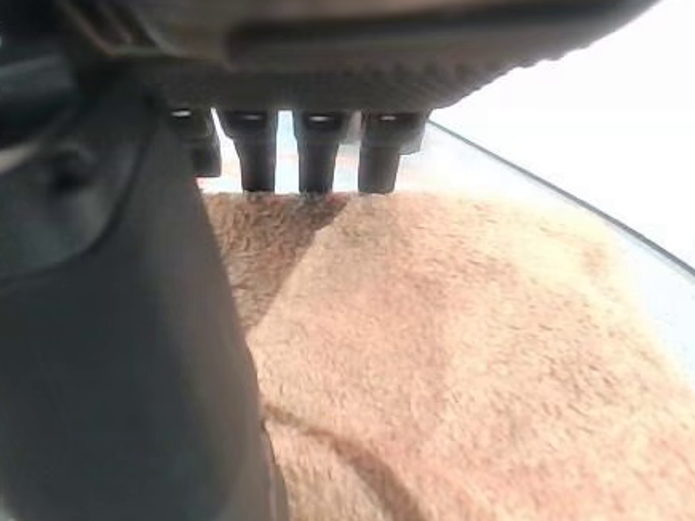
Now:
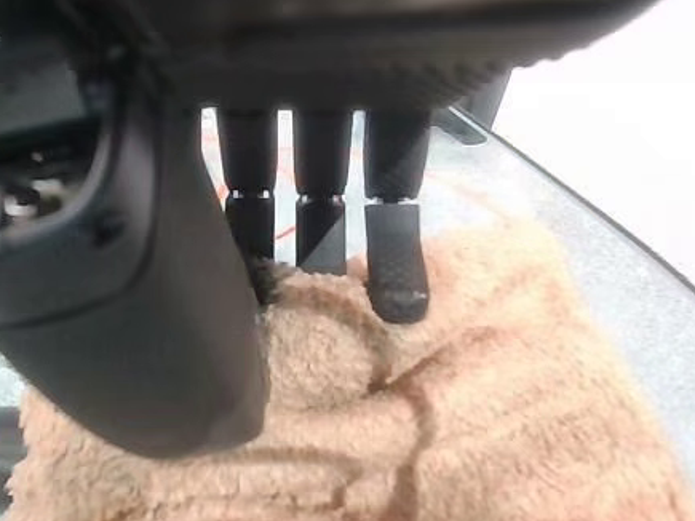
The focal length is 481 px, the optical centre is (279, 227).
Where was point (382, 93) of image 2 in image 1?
on the gripper
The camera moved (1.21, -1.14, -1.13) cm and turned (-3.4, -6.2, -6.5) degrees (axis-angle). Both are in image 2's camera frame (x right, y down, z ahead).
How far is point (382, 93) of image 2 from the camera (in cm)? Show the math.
Same point in image 1: it moves with the camera, so can't triangulate
Depth ≈ 6.5 cm
